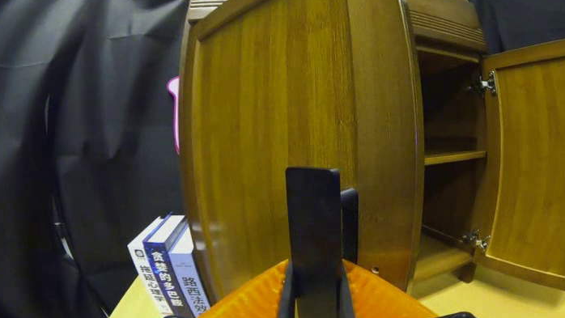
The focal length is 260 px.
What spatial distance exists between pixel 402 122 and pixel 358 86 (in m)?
0.032

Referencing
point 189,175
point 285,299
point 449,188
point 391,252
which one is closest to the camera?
point 285,299

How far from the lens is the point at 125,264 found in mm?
578

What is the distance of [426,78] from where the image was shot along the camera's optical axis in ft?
1.814

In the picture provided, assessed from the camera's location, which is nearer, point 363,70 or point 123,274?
point 363,70

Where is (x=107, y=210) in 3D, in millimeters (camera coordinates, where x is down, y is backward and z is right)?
(161, -558, -466)

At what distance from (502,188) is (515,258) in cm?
16.7

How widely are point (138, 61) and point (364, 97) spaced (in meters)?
0.686

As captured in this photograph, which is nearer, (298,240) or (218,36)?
(298,240)

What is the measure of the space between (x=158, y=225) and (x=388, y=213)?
39.9 centimetres

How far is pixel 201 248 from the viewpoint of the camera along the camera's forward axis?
31.5 centimetres

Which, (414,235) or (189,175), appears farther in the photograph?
(189,175)

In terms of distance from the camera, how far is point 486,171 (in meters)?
0.388

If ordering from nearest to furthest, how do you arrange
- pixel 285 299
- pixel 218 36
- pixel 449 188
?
pixel 285 299 < pixel 218 36 < pixel 449 188

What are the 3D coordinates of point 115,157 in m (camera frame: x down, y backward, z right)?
(0.004, -0.585, -0.446)

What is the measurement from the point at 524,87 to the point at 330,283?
0.458 metres

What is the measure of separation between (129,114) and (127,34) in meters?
0.262

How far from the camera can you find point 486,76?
353mm

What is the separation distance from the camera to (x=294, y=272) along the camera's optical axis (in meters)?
0.117

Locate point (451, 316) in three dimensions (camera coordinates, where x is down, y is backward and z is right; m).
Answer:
(0.061, -0.055, 0.052)

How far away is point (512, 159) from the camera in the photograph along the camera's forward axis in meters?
0.320

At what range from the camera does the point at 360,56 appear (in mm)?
119

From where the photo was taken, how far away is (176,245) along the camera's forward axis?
1.126 feet
